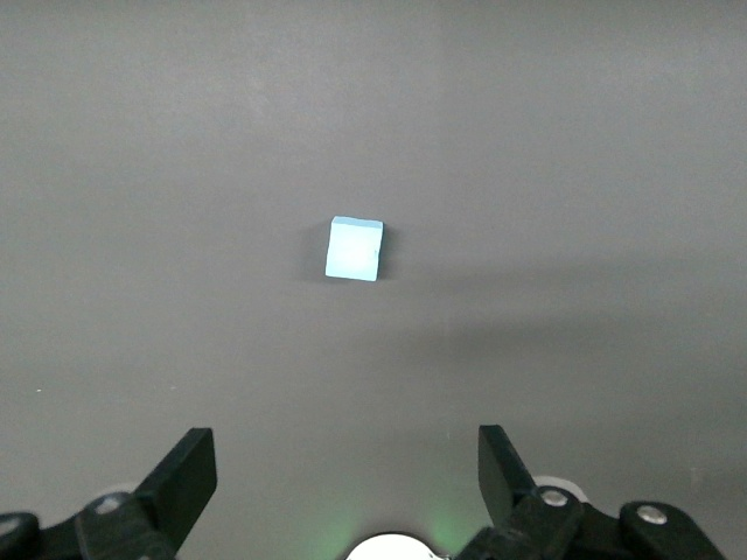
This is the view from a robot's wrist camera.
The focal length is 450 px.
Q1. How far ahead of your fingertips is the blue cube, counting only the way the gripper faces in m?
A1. 0.359 metres

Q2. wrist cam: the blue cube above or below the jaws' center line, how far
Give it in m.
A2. Up: 0.072 metres

